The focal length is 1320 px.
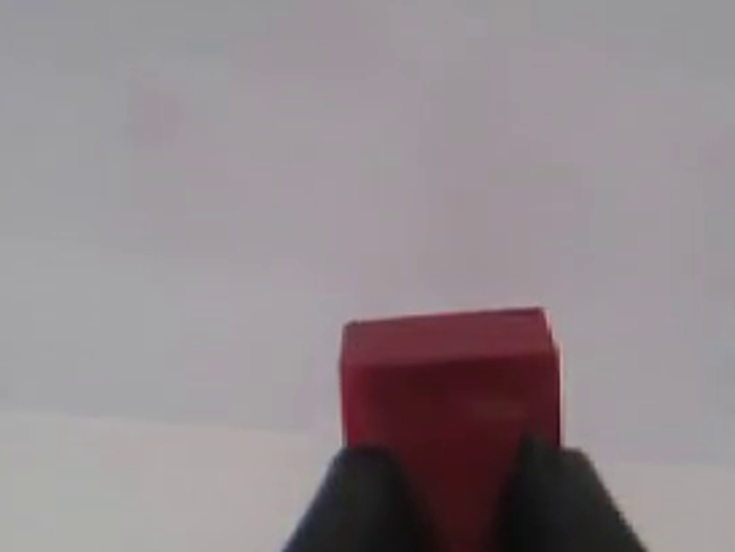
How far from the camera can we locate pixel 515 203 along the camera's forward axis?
181mm

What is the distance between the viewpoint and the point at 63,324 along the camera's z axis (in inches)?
7.17

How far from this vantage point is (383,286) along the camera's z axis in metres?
0.182

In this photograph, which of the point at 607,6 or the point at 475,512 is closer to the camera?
the point at 475,512

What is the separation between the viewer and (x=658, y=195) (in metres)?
0.182

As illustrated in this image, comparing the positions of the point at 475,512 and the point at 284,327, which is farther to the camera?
the point at 284,327

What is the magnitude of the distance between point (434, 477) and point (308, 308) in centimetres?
7.1

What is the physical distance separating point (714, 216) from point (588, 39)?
3.1cm

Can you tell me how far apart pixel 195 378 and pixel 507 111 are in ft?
0.184

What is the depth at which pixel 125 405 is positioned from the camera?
0.606 feet

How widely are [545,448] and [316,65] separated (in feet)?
0.256

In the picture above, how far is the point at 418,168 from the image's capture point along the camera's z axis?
0.588ft

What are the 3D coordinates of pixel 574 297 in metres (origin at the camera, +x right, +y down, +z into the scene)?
(0.029, 0.003, 0.185)

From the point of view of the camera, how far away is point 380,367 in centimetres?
11.6

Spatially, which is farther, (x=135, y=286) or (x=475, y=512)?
(x=135, y=286)

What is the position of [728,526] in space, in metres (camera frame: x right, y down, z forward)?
(0.052, 0.036, 0.193)

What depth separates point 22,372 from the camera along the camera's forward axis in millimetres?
183

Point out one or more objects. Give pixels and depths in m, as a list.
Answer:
- red stamp [450, 391]: 0.116 m
- white paper [259, 65]: 0.175 m
